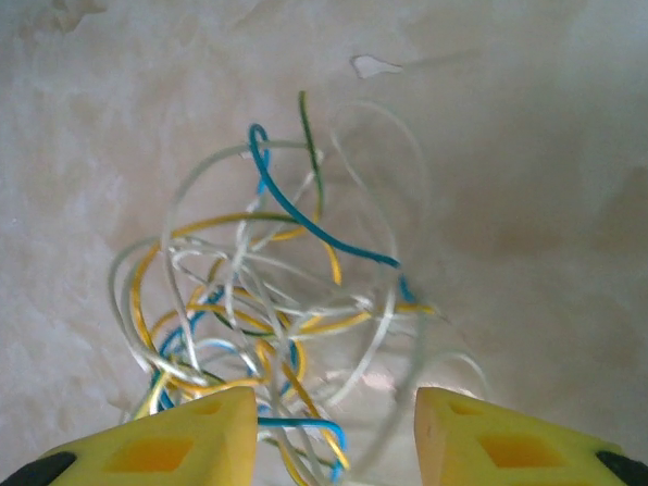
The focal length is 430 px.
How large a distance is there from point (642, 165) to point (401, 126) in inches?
2.29

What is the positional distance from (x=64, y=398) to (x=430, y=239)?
22.1 centimetres

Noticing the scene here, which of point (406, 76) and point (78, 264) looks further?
point (78, 264)

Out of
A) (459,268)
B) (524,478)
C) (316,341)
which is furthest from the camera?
(316,341)

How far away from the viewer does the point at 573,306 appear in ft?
0.329

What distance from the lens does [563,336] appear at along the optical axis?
0.334ft

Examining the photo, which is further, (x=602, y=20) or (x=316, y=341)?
(x=316, y=341)

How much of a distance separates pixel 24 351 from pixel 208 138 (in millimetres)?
192

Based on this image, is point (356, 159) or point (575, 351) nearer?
point (575, 351)

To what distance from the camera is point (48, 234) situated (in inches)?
8.99

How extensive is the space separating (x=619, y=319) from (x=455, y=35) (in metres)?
0.081

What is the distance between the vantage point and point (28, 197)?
0.237 m

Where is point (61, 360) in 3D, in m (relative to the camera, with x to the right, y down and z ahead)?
(-0.141, 0.063, 0.231)

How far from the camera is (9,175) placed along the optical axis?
0.811 feet

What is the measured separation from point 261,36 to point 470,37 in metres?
0.071

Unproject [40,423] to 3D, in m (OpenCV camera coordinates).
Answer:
(-0.164, 0.105, 0.248)

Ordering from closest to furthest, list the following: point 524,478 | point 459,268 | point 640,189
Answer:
1. point 524,478
2. point 640,189
3. point 459,268

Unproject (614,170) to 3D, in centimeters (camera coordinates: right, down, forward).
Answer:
(6.6, -1.6, 9.4)

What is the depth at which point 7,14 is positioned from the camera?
235mm

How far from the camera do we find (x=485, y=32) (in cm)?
10.7

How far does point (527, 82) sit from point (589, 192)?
31 millimetres

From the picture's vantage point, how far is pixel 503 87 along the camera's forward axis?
105 mm

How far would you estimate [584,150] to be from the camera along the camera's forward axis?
97 millimetres
